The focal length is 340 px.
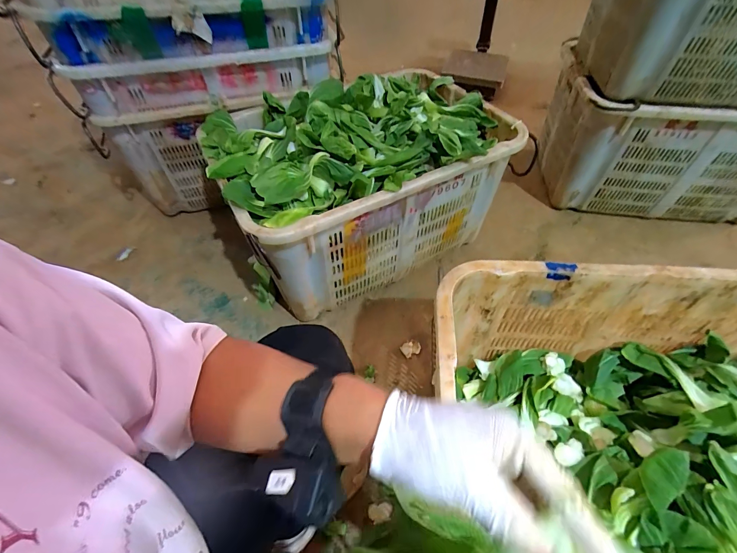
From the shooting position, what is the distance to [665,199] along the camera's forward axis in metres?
1.011

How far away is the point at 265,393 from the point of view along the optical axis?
258 mm

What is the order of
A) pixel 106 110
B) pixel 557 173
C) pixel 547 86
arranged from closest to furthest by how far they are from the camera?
pixel 106 110
pixel 557 173
pixel 547 86

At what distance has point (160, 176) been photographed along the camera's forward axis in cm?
100.1

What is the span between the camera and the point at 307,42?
34.31 inches

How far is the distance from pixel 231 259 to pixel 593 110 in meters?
1.072

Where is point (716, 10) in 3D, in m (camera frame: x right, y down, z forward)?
(0.699, -0.535, 0.681)

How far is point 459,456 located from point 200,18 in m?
0.930

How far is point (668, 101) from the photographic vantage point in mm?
822

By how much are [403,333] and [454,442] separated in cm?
67.7

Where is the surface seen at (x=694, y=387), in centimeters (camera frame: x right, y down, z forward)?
(53.5, 18.3, 55.6)

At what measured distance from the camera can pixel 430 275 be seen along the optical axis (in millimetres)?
981

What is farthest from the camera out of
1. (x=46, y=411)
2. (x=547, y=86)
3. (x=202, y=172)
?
(x=547, y=86)

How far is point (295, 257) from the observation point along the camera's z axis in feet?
2.169

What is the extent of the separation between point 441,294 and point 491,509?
1.138ft

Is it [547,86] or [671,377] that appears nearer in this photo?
[671,377]

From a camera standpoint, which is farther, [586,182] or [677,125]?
[586,182]

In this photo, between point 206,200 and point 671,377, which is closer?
point 671,377

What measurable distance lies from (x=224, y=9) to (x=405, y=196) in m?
0.591

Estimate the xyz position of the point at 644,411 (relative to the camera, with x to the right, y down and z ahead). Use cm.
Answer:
(47.4, 23.1, 58.2)

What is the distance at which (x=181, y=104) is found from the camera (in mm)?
843

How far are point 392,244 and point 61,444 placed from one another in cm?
66.3

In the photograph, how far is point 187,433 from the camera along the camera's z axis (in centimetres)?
28.9
